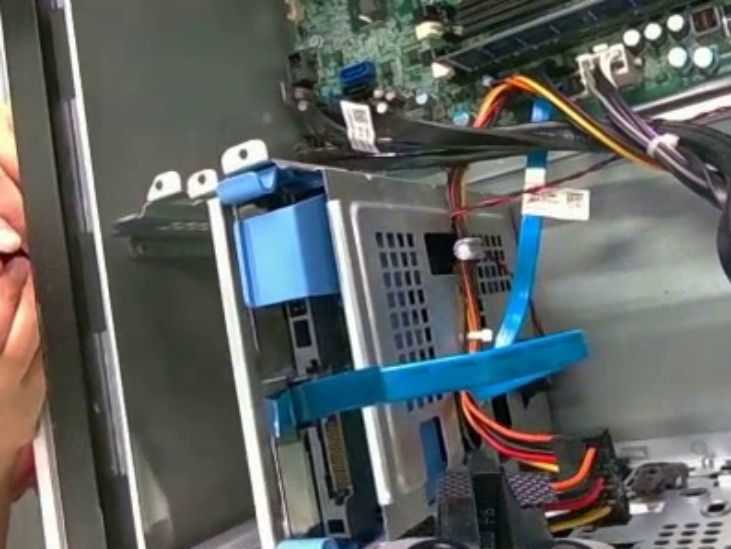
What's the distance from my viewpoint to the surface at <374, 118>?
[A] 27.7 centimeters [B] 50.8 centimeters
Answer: A
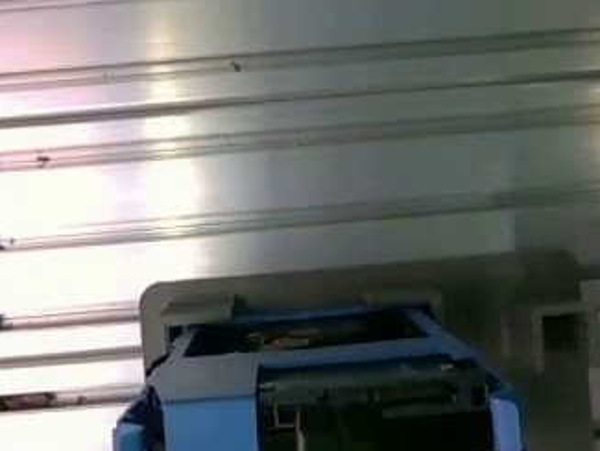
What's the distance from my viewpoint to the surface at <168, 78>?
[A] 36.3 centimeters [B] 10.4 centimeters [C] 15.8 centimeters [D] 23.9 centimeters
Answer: A
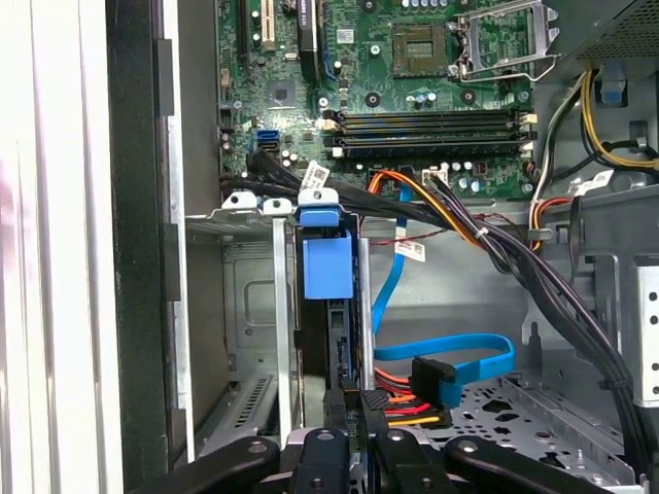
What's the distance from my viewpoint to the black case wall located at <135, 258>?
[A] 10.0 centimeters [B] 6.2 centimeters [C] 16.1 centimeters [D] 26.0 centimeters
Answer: C
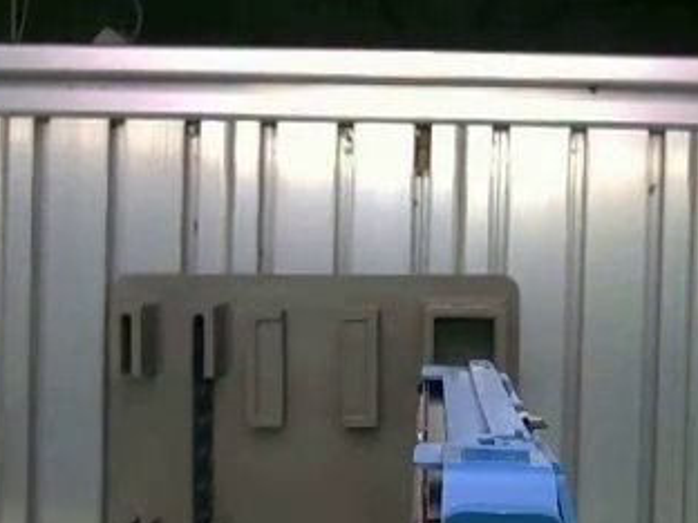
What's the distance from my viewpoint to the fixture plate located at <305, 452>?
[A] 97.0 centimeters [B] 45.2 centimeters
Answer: B
